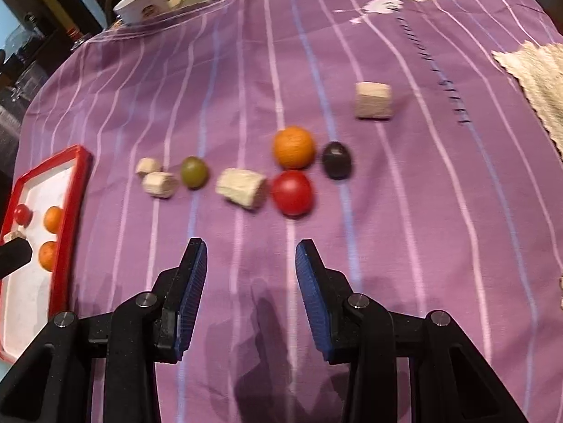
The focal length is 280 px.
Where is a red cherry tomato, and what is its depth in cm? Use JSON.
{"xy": [292, 195], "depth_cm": 19.3}
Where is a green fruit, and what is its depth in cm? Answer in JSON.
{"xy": [193, 172], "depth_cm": 24.3}
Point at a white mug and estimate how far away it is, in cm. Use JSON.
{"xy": [147, 2], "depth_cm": 41.6}
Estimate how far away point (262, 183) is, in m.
0.21
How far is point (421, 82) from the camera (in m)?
0.22
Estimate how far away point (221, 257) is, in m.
0.21
